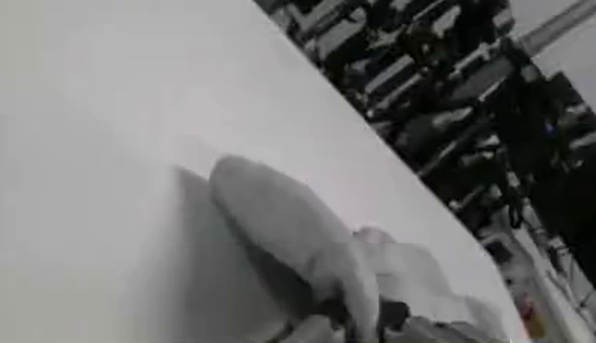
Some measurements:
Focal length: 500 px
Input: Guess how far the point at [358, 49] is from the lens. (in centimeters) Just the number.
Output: 100.8
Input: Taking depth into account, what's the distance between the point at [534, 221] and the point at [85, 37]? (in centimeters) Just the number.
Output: 215.4
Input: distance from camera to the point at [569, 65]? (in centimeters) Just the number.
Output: 191.8
